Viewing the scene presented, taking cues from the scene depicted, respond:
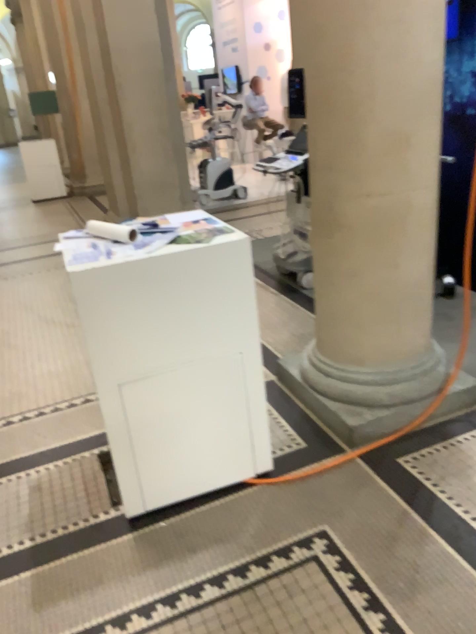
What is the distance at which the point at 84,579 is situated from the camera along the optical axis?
1787 millimetres

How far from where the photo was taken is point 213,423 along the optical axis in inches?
78.1

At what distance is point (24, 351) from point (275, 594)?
2.51m

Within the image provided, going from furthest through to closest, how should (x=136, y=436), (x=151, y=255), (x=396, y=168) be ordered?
1. (x=396, y=168)
2. (x=136, y=436)
3. (x=151, y=255)

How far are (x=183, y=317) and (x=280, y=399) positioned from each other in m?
1.02

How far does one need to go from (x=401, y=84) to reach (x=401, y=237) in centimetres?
57

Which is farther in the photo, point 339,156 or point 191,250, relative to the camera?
point 339,156

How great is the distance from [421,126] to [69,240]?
1.39 meters

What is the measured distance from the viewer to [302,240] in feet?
13.4

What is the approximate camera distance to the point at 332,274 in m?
2.29

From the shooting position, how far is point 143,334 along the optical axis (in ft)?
5.83

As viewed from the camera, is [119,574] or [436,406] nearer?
[119,574]

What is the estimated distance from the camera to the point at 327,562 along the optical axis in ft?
5.72

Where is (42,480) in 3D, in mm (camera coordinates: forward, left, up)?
(2283, 842, -708)

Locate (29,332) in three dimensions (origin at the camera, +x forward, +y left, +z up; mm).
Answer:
(3859, 1512, -121)

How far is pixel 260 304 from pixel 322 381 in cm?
143

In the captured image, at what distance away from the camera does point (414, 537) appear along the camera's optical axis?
1800mm

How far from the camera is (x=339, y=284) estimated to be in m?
2.28

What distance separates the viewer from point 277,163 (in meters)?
3.83

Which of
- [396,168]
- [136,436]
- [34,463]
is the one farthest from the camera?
[34,463]

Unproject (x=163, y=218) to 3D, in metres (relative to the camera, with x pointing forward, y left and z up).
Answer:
(2.13, 0.30, 0.39)

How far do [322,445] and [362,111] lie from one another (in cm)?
137

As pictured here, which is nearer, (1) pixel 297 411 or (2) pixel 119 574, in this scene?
(2) pixel 119 574
